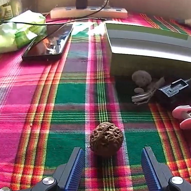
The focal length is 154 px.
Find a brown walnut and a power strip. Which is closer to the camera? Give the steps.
Brown walnut: pixel (106, 139), depth ≈ 12.2 cm
Power strip: pixel (87, 12), depth ≈ 41.9 cm
Depths: 12.2 < 41.9
Closer: brown walnut
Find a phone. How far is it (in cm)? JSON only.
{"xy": [48, 41], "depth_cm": 26.4}
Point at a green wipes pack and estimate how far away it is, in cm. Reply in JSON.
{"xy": [15, 34], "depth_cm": 22.3}
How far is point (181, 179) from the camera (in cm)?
7.5
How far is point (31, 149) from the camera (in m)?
0.130
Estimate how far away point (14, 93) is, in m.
0.176
